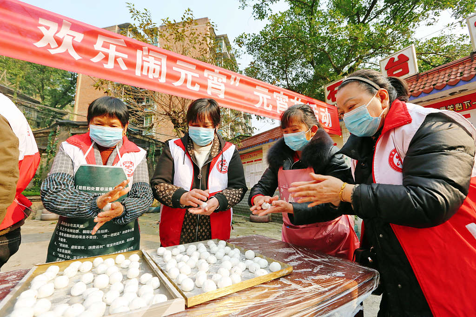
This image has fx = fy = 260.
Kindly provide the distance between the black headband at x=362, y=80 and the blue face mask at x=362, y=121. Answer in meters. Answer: 0.158 m
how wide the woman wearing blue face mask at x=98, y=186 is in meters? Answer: 0.483 m
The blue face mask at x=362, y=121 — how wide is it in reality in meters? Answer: 0.143 m
